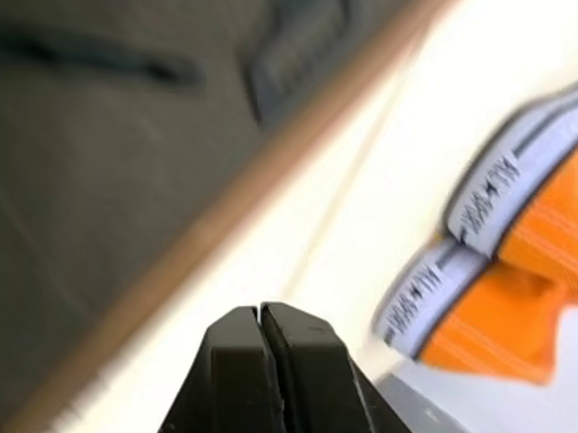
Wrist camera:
Of point (x=67, y=281) and point (x=388, y=122), the more remote from the camera is point (x=388, y=122).
Of point (x=143, y=237) and point (x=216, y=256), the more remote from the camera is point (x=216, y=256).
Of point (x=59, y=121) and point (x=99, y=221), the more remote from the camera is point (x=99, y=221).
Point (x=156, y=311) appears at a camera distance of 162 mm.
A string stretched from point (x=388, y=122) to point (x=216, y=256) would measure 79 mm.
